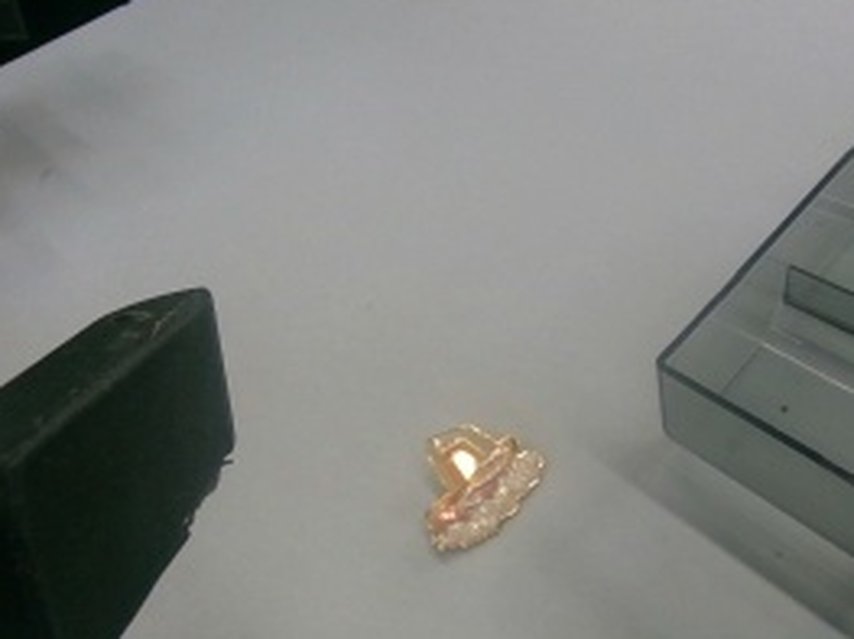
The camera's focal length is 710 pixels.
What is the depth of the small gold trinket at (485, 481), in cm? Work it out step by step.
Physical size ≈ 2.9 cm
Edges: (483, 538), (488, 431)
Size in the image = √((488 − 483)² + (538 − 431)²) = 107 px
Distance from the camera = focal length × physical size / size in the image = 710 × 2.9 / 107 = 19.2 cm
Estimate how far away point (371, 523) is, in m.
0.202
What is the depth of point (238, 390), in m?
0.242
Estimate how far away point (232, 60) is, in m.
0.401
